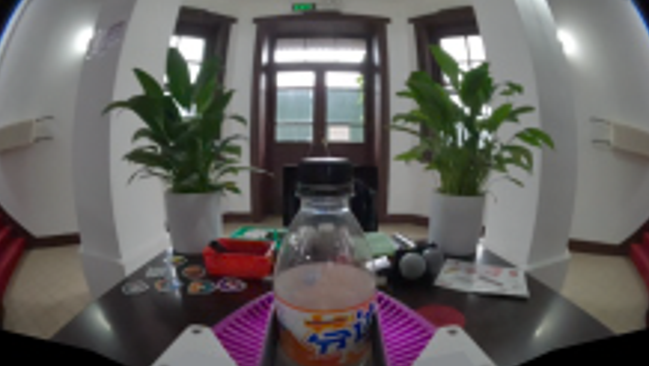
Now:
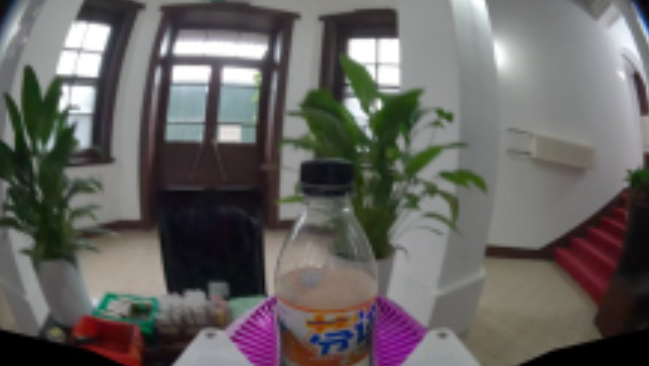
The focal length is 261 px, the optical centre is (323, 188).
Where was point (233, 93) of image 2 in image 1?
[339, 96]
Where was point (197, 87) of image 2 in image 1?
[303, 91]
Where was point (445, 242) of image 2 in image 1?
[533, 217]
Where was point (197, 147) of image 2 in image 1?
[308, 146]
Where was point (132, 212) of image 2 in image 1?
[244, 206]
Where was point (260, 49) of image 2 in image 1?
[358, 53]
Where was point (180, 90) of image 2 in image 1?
[286, 95]
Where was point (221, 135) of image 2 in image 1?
[331, 135]
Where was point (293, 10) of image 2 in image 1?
[382, 15]
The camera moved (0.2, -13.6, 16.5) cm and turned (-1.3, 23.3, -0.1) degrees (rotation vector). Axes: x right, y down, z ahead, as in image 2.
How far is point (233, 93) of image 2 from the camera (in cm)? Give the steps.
Same point in image 1: (339, 96)
Lens distortion: too large to triangulate
Estimated depth ≈ 324.2 cm
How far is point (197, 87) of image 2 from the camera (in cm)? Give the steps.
Same point in image 1: (303, 91)
Lens distortion: too large to triangulate
Estimated depth ≈ 305.8 cm
